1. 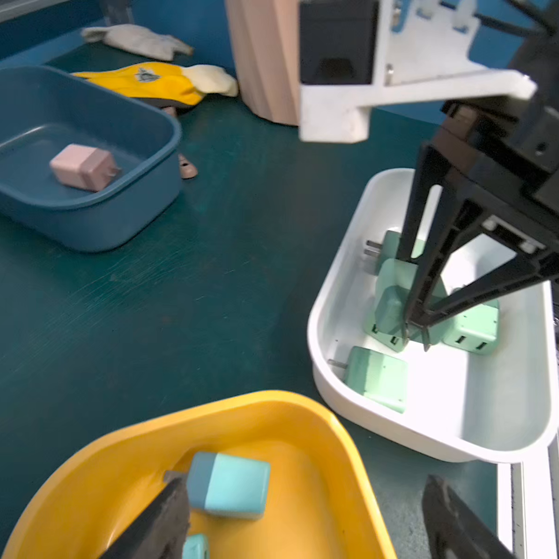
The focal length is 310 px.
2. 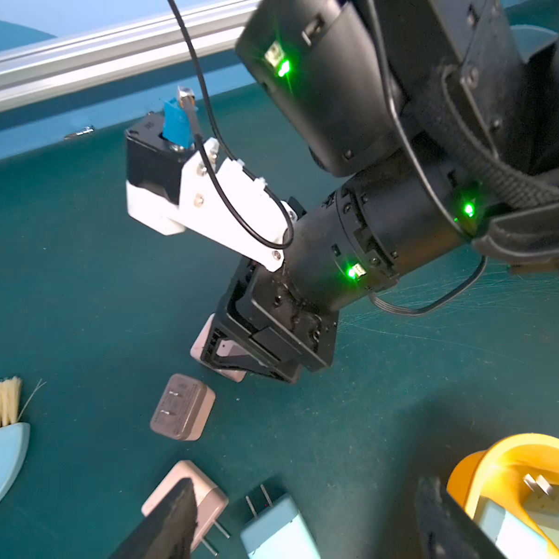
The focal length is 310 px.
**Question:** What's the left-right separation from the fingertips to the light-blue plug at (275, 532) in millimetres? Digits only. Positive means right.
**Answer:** -21

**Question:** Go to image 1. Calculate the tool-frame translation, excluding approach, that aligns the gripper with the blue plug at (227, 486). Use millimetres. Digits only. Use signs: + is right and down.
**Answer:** (-43, 72)

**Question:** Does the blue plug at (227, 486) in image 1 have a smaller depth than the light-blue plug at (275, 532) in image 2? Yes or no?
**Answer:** yes

